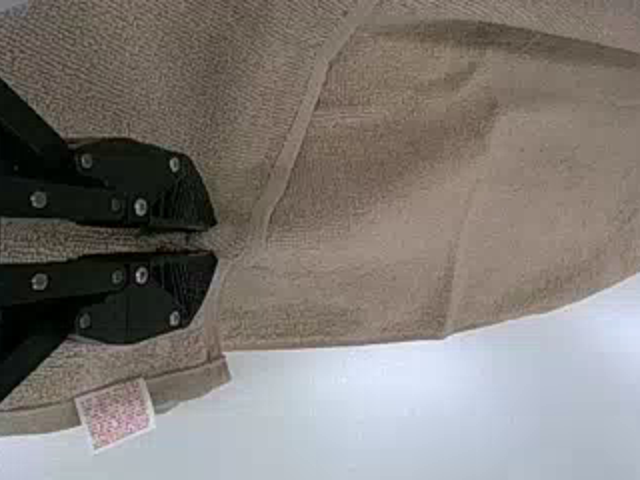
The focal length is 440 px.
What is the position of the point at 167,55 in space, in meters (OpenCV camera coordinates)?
(-0.069, -0.085, 0.205)

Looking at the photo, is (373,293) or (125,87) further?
(373,293)

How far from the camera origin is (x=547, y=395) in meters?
0.38

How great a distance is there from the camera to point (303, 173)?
24.2 centimetres

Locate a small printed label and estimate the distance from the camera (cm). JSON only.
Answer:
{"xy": [117, 415], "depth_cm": 24.2}

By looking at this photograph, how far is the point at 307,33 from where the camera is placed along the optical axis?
21.1 cm

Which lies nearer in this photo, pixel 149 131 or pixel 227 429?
pixel 149 131

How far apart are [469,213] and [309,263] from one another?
114mm

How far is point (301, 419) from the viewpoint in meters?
0.30

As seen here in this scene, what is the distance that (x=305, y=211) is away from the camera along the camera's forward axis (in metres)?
0.24

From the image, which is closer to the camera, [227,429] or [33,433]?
[33,433]

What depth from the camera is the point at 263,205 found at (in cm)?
23.4

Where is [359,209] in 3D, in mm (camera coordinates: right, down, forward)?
(23, -18, 247)

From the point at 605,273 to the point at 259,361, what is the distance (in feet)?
0.94

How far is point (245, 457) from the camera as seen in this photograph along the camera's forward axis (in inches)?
11.53

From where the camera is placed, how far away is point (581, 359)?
1.238 feet

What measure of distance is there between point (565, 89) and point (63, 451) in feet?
1.23

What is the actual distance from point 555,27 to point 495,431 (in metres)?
0.32
